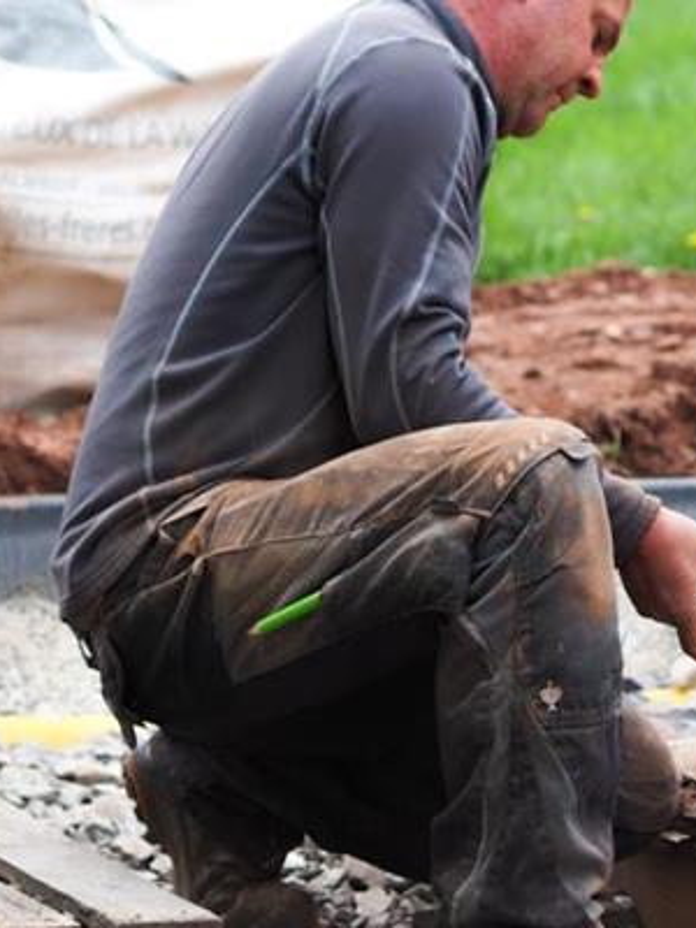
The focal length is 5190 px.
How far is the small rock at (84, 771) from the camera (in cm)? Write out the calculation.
Edges: (55, 772), (120, 772)
Actual span ≈ 11.0 cm
Span in pixels = 120 − 55 = 65 px
Depth = focal length × actual span ÷ span in pixels = 5190 × 11.0 ÷ 65 = 878.3 cm
